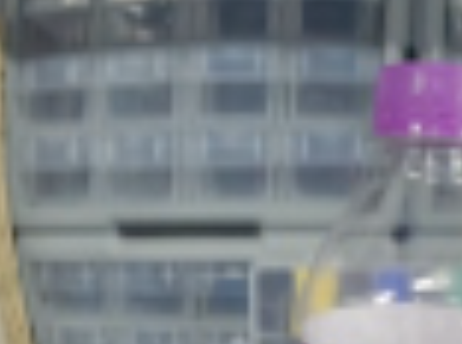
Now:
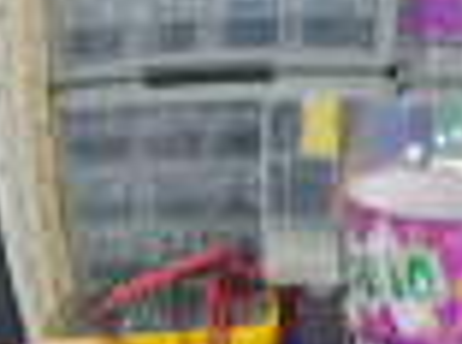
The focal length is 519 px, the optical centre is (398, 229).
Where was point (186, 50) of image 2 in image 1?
[162, 199]
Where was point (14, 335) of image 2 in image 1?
out of view
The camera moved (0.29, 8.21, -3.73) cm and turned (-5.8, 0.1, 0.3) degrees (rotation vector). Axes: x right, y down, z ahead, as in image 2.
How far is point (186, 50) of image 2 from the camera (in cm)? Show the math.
Match in image 1: (162, 199)
Lens distortion: too large to triangulate
Depth ≈ 34.4 cm
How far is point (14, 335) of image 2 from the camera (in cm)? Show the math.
Match in image 1: out of view, so can't triangulate
Depth ≈ 30.0 cm
